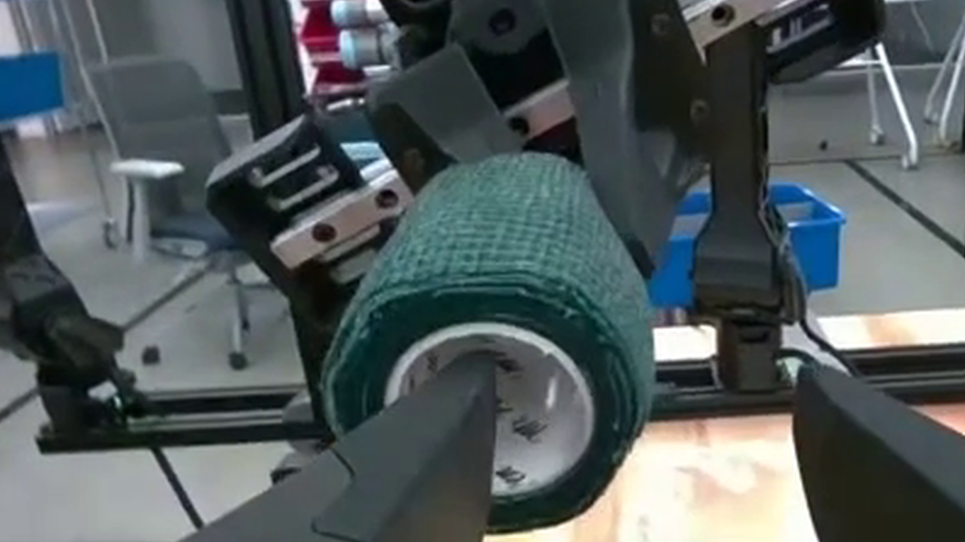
From the end effector fingertips to the green roll at <501, 275> it is 3 centimetres.
